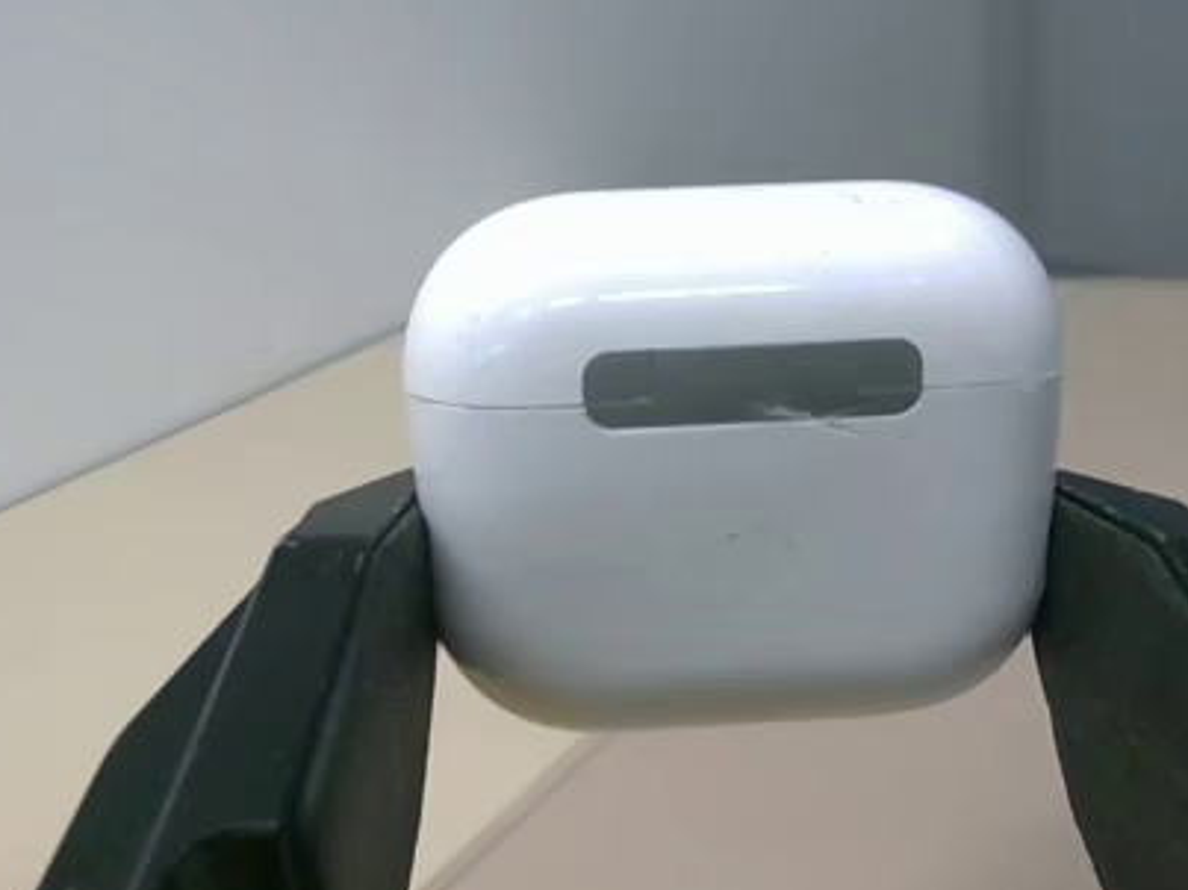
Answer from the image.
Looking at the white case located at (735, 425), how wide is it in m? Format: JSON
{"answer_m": 0.047}
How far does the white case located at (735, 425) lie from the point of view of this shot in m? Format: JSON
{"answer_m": 0.083}
